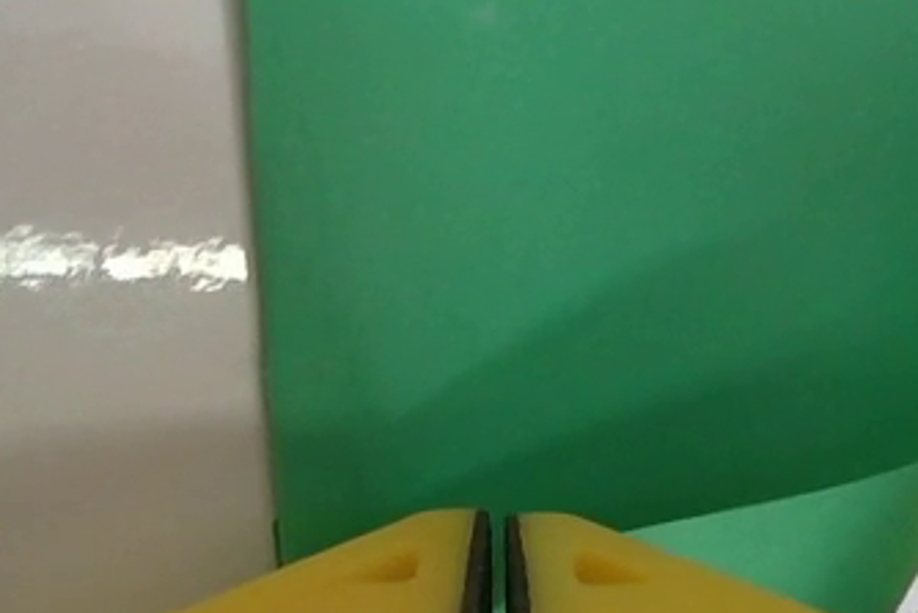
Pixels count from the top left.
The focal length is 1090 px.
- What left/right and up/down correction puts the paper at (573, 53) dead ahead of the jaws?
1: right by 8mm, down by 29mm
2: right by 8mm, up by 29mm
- 2
